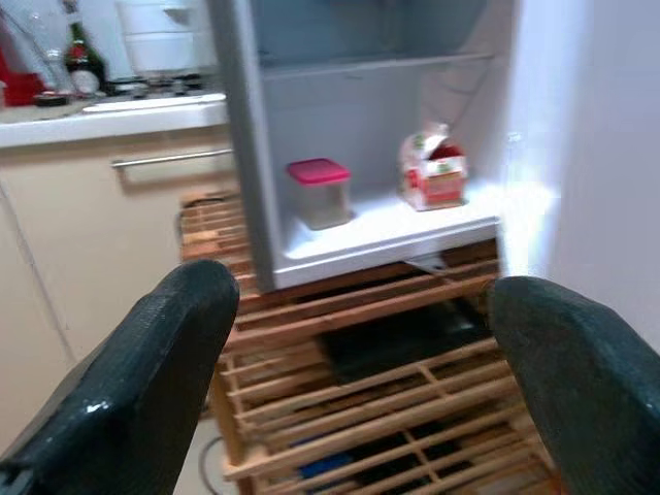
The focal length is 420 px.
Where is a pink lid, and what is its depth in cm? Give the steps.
Location: (319, 171)
Opposite edges: (289, 174), (348, 169)
Span in pixels = √((348 - 289)² + (174 - 169)²) = 59 px
True span ≈ 7.1 cm
Distance from the camera = focal length · true span / span in pixels = 420 · 7.1 / 59 = 50.5 cm
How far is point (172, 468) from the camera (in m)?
0.073
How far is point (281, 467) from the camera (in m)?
0.478
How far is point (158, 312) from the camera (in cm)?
7.0
